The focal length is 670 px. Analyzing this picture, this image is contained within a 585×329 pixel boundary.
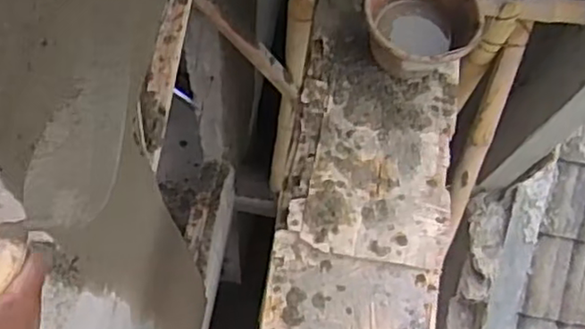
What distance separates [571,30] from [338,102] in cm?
75.7

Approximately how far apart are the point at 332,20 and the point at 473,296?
1.493 meters

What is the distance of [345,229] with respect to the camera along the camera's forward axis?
1.331m

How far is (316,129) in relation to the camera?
139.5 cm

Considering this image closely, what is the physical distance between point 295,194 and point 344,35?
1.207 ft

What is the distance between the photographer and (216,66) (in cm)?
210.6

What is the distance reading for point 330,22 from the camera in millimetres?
1460

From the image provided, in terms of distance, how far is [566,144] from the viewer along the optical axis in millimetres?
2508

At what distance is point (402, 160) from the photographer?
1.396 meters

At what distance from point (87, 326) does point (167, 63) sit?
668 millimetres

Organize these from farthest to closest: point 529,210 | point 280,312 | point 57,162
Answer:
point 529,210 → point 280,312 → point 57,162

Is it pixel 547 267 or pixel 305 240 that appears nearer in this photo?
pixel 305 240

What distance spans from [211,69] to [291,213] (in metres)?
0.928

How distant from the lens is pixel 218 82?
7.274ft

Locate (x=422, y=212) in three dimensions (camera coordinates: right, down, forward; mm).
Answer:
(259, 96, 1359)

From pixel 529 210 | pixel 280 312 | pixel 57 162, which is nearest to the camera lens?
pixel 57 162

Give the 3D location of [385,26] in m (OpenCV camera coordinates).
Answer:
(0.196, -0.294, 1.430)

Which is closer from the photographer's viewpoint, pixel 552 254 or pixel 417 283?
pixel 417 283

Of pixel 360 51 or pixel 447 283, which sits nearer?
pixel 360 51

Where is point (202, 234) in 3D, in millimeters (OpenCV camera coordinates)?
(-385, 296, 2862)

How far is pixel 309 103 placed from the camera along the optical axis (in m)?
1.424

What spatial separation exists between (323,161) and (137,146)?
0.379 metres

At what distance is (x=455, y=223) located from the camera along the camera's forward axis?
82.59 inches
